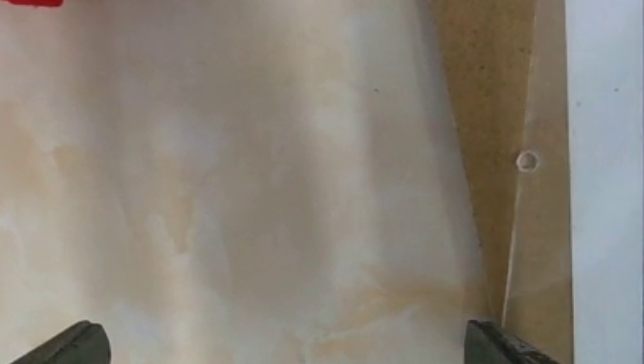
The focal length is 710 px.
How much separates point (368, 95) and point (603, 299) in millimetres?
62

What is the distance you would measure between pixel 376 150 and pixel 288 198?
0.02 m

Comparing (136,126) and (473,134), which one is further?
(136,126)

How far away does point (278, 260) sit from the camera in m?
0.16

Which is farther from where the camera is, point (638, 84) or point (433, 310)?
point (433, 310)

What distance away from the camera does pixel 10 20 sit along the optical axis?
6.52 inches

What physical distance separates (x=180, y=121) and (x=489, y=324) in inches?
3.17

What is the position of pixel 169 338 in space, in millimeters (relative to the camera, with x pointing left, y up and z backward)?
(38, -39, -172)

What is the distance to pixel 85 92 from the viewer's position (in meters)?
0.16

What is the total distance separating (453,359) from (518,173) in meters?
0.04

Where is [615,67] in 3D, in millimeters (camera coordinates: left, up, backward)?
(-52, 20, -131)

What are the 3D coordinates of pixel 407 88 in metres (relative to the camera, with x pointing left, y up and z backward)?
(-0.017, 0.018, -0.144)

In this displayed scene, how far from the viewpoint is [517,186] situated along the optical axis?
0.14 m

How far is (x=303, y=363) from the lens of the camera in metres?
0.16

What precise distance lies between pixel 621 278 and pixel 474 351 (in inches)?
1.25

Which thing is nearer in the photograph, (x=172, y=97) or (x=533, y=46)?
(x=533, y=46)

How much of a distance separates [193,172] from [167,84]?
0.02 metres

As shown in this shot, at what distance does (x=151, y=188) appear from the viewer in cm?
16.5

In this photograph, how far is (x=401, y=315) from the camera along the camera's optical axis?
0.507ft

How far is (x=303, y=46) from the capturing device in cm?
14.8

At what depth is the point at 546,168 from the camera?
0.14 m
